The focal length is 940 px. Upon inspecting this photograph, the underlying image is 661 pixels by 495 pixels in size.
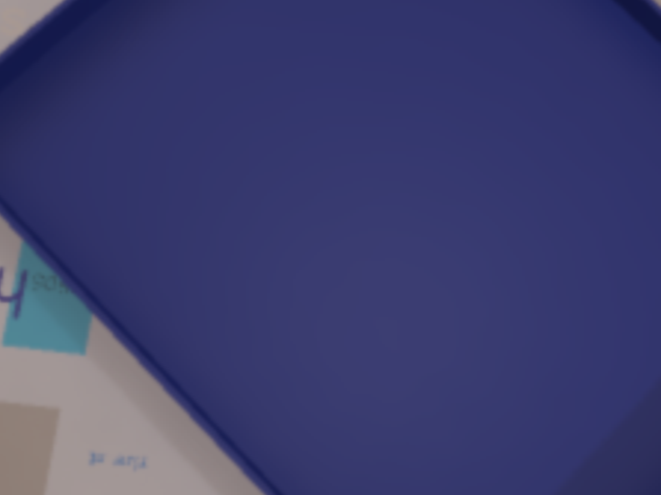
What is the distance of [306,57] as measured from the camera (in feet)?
1.141

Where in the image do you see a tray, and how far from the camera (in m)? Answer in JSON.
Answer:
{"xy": [425, 220], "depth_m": 0.335}

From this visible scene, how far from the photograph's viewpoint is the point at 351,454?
322mm

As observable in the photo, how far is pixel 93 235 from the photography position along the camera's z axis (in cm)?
33.9

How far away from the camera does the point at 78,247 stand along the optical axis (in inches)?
13.32

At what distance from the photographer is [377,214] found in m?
0.336

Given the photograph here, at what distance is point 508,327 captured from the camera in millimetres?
328
